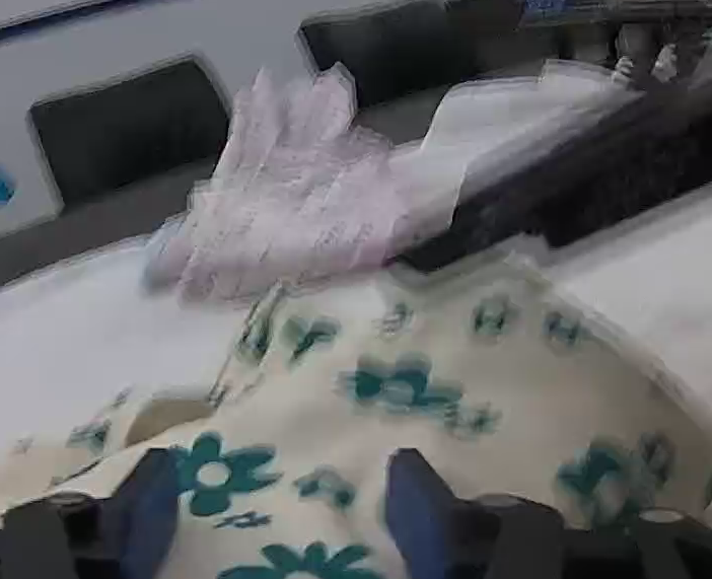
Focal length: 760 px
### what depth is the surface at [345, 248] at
48 centimeters

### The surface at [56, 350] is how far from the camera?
47 centimeters

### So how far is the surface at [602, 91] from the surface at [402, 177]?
29 centimeters

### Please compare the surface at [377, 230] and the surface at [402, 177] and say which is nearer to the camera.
the surface at [377, 230]

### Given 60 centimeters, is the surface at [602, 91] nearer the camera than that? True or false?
false

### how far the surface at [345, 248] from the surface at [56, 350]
20 centimeters

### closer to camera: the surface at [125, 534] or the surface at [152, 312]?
the surface at [125, 534]

